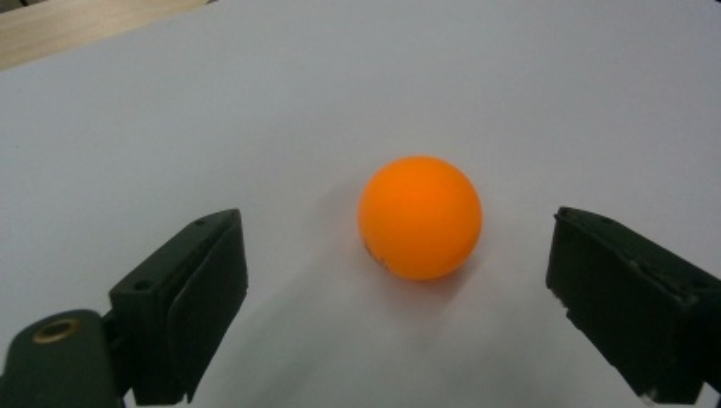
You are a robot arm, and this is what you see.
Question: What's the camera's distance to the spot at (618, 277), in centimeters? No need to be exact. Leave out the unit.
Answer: 6

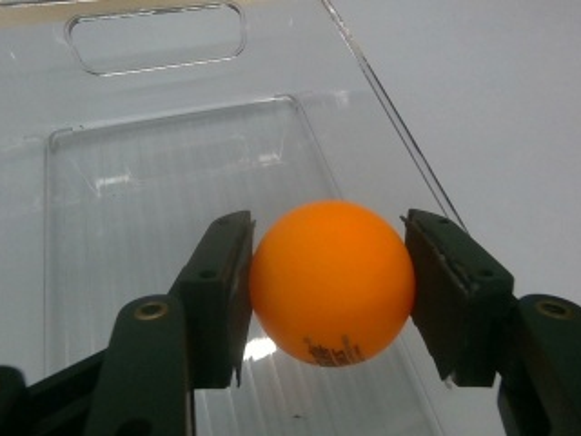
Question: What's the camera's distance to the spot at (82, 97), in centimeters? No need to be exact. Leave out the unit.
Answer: 25

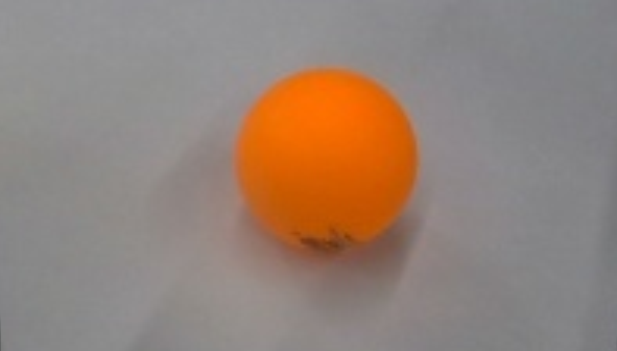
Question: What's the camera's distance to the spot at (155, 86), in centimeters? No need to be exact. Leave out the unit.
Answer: 19

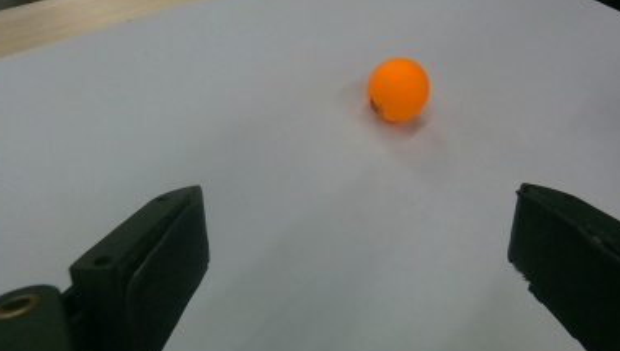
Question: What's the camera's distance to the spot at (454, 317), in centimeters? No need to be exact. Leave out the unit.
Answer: 17

